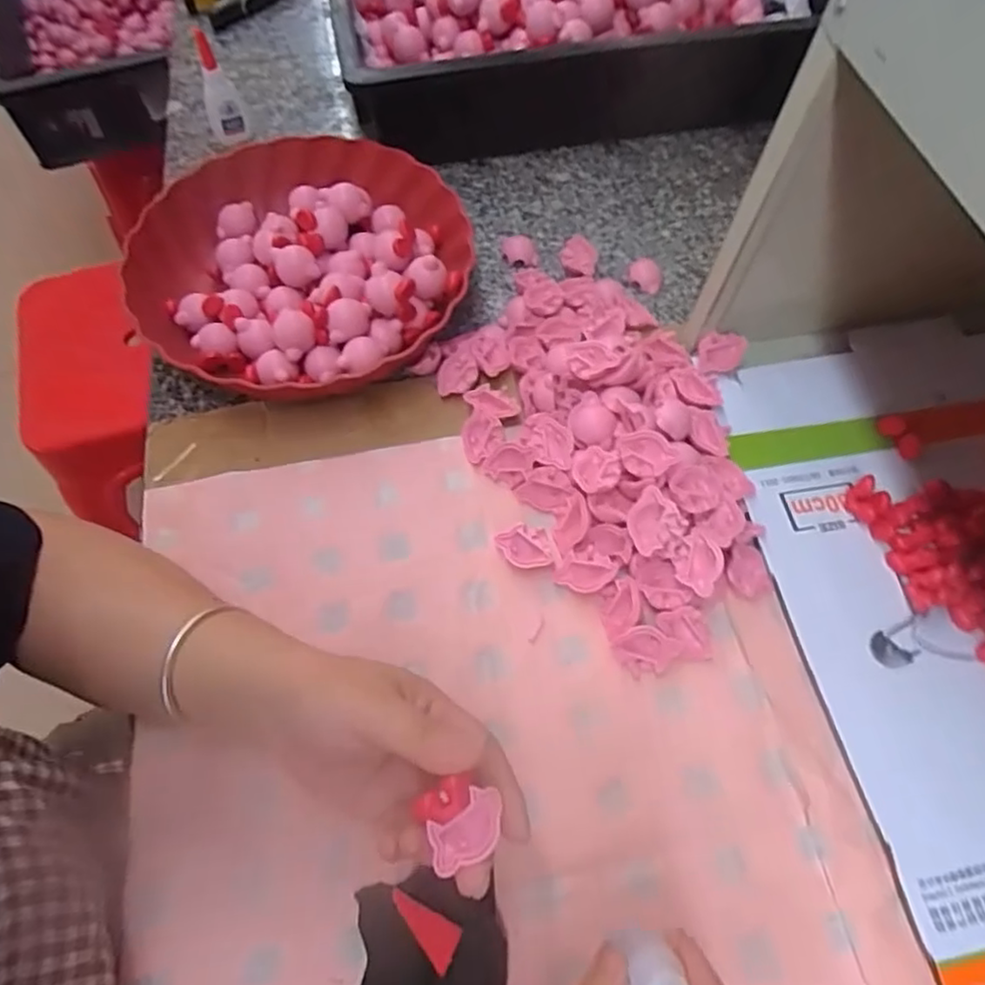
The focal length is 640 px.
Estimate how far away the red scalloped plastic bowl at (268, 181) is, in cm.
47.2
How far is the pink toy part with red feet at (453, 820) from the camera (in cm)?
26.0
